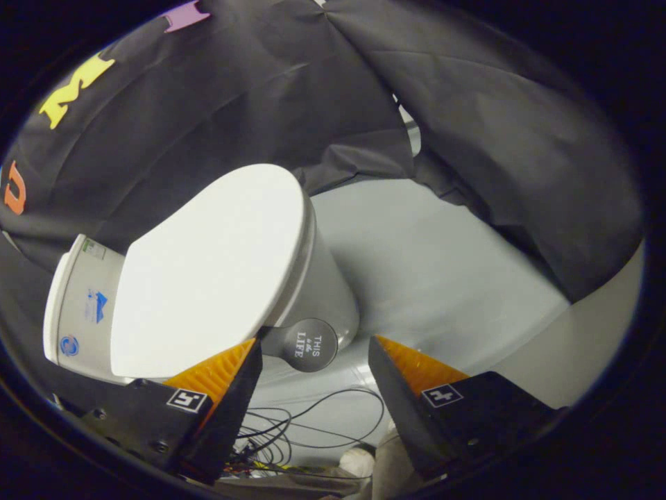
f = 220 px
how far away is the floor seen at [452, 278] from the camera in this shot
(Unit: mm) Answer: Roughly 473 millimetres from the viewpoint.
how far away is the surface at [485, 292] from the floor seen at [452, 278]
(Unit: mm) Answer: Around 96 millimetres, point to point.
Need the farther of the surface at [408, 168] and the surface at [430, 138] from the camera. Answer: The farther one is the surface at [408, 168].
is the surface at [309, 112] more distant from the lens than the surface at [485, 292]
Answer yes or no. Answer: Yes.
